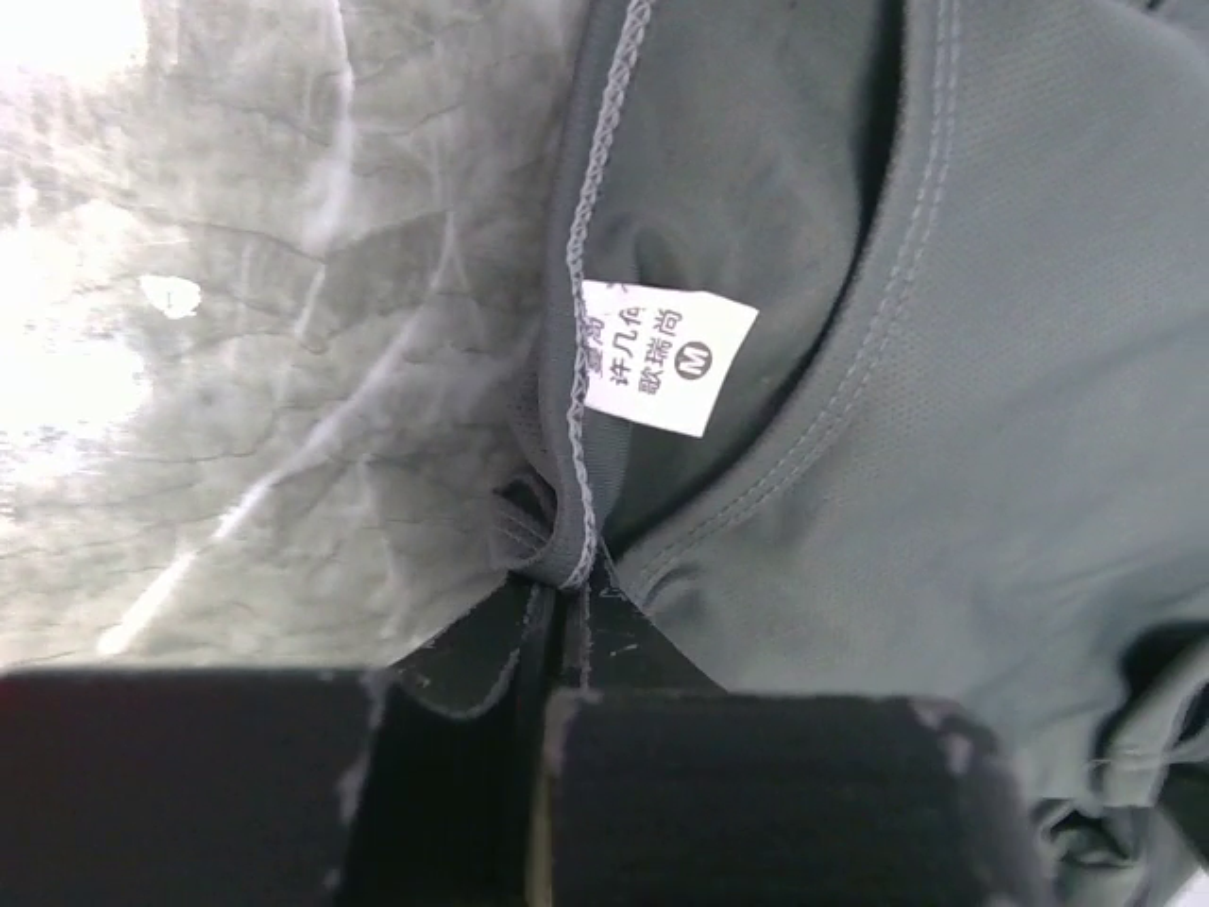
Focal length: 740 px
Vertical direction in the photo, the white label to the grey cloth near [941, 490]: down.
To reach the horizontal middle of the picture, the grey cloth near [941, 490] must slide left.
Horizontal move in the image needed to bring the white label to the grey cloth near [941, 490]: right.
